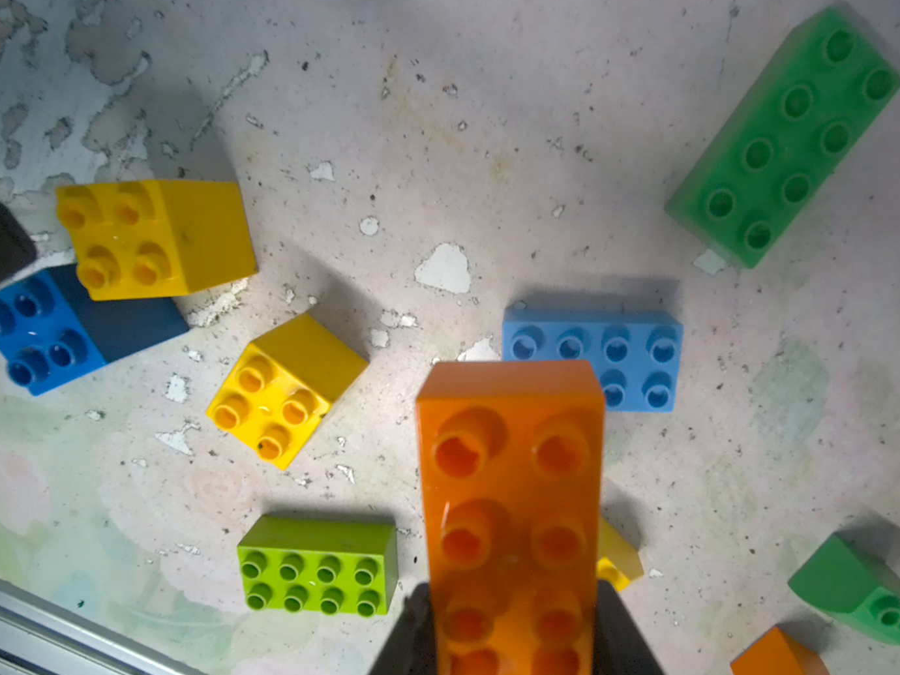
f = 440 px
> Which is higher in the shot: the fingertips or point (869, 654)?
The fingertips
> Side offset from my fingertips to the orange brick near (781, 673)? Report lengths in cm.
right: 12.6
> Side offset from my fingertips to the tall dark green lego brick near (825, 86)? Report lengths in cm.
right: 9.5
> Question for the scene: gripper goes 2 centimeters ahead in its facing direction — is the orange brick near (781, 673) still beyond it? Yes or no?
Yes
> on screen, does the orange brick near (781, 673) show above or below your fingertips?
Below
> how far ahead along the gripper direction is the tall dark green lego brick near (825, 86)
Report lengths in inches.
3.5
